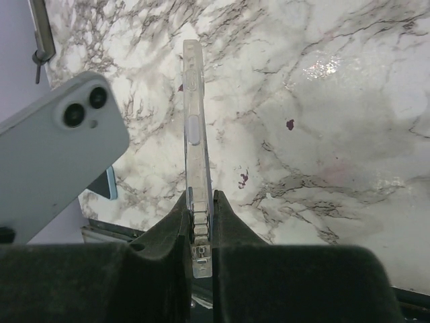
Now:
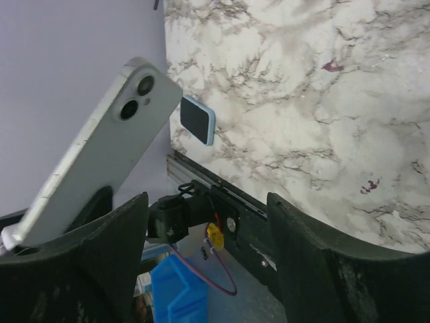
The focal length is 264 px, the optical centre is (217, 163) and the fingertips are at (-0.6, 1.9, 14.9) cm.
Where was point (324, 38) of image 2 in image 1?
[172, 66]
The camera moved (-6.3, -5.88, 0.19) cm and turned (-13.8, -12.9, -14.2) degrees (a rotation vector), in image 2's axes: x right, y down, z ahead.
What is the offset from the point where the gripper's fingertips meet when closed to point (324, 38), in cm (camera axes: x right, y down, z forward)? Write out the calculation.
Same point in image 1: (172, 66)
Lens distortion: small
Corrected for the turn = (172, 66) rotated by (13.8, 12.9, 14.2) degrees = (267, -16)
Parallax in x = 267 - 324 = -57 px
Pixels from centre = 267 - 217 = 50 px
Depth = (focal length * move right - pixels from centre * move ahead) / parallax = (264 * (-6.3) - 50 * 0.19) / (-57) = (-1663.2 - 9.5) / (-57) = -1672.7 / (-57) = 29.3 cm
Right of the camera: about 12.0 cm
Down from the camera: about -14.0 cm
From the fingertips = (right, down, depth) - fingertips = (12.0, -14.0, 29.3) - (-0.6, 1.9, 14.9) = (12.6, -15.9, 14.4) cm
Between the fingers? no
